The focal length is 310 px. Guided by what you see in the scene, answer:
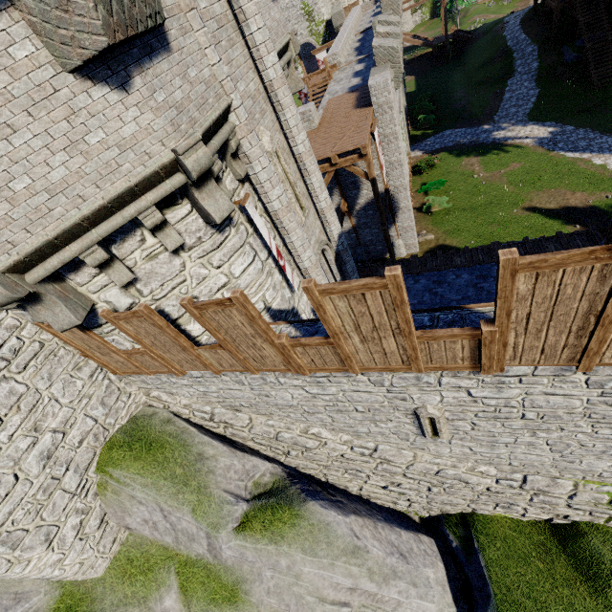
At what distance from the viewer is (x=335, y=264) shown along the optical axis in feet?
39.8

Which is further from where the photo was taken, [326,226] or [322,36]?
[322,36]

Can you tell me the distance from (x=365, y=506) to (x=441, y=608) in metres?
3.09

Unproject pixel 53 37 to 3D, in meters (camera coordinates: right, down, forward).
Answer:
(-2.80, -2.97, 3.39)

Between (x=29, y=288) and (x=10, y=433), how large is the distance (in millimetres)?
3458

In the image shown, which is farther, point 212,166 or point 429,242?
point 429,242

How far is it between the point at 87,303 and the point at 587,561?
1335cm

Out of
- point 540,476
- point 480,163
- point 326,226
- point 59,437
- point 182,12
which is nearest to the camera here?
point 182,12

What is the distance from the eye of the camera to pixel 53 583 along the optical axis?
7.07 metres

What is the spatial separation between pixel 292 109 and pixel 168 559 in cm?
1217

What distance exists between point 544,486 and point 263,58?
1273cm

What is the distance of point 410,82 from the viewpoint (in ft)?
144

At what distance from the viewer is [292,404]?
7078mm

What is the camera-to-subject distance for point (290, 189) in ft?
28.4

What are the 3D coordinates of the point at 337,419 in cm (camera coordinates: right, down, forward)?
(74, 270, 730)

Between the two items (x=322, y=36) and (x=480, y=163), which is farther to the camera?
(x=322, y=36)

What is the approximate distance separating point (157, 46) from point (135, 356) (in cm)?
552

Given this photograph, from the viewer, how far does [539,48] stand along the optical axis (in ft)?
99.6

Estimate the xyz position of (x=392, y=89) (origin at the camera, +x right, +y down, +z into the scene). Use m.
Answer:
(4.28, -10.70, 15.12)

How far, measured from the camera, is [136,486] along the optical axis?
23.3 ft

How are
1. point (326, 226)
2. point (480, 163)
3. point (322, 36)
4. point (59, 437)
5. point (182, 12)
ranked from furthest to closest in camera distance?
point (322, 36) > point (480, 163) > point (326, 226) > point (59, 437) > point (182, 12)

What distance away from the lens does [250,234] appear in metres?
6.92

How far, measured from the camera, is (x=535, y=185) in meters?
21.5
